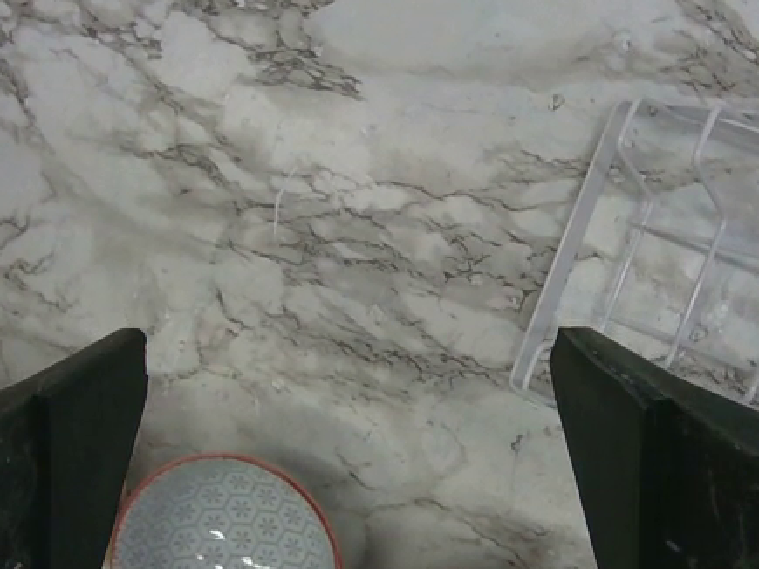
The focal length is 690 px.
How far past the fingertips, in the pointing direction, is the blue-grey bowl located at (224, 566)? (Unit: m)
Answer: 0.023 meters ahead.
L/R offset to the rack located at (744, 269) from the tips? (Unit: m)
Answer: 0.189 meters right, more or less.
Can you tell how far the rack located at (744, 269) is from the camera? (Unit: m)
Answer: Maybe 0.337 meters.
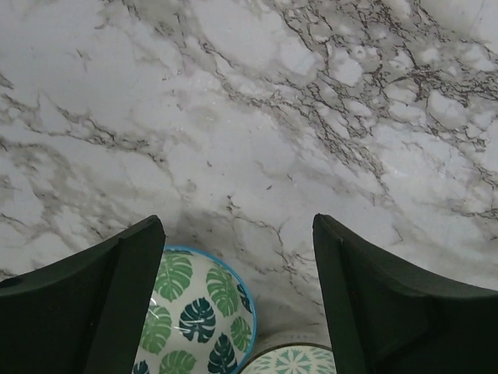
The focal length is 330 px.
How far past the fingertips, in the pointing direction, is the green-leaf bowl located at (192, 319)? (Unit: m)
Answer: 0.012 meters ahead.
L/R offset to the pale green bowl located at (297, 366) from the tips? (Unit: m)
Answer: 0.047 meters right, more or less.
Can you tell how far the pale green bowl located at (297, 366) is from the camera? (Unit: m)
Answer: Maybe 0.302 meters.
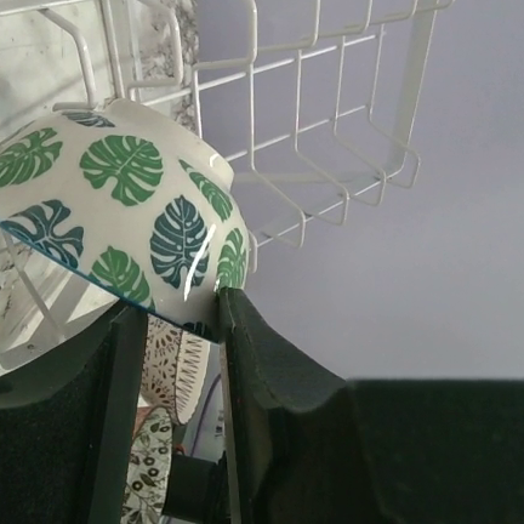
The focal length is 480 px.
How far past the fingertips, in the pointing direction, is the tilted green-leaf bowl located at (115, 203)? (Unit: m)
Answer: 0.011 meters ahead.
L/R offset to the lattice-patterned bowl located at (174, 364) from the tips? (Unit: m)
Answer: 0.015 meters left, more or less.
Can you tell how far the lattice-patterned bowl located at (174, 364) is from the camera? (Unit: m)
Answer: Maybe 0.349 meters.
